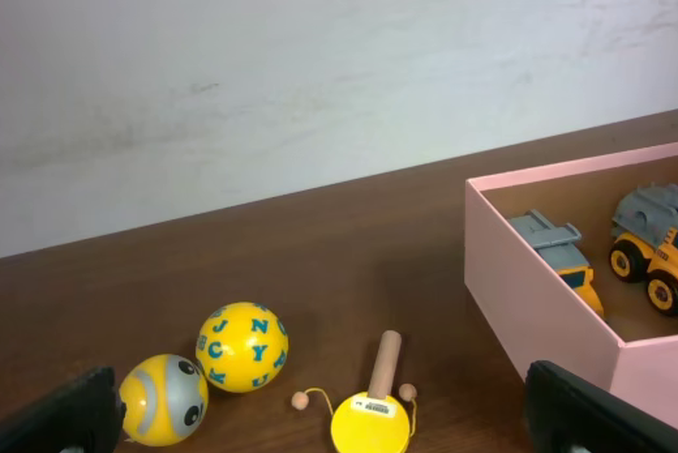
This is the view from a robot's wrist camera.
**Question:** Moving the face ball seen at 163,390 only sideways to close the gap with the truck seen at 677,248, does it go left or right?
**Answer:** right

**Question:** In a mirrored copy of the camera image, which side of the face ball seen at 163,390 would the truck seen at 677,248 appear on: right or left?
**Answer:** left

